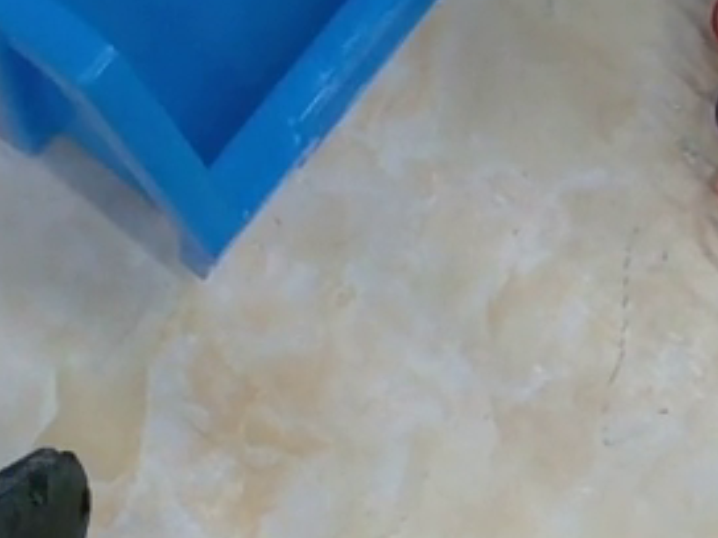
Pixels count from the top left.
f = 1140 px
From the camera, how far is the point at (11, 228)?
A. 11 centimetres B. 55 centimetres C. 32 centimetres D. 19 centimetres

C

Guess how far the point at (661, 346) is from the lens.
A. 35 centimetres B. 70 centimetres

A

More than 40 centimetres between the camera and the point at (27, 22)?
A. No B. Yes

A

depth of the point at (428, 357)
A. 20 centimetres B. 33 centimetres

B

